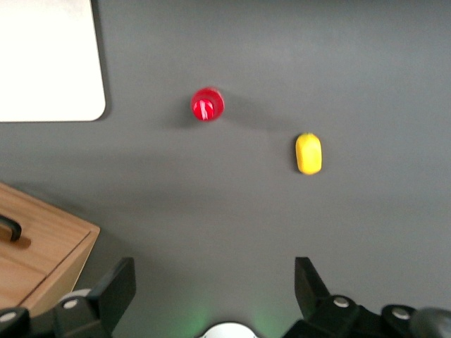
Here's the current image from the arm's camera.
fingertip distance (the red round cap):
241 millimetres.
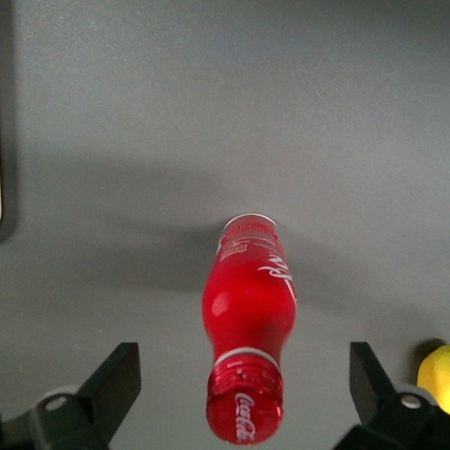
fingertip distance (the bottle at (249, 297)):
23 millimetres.
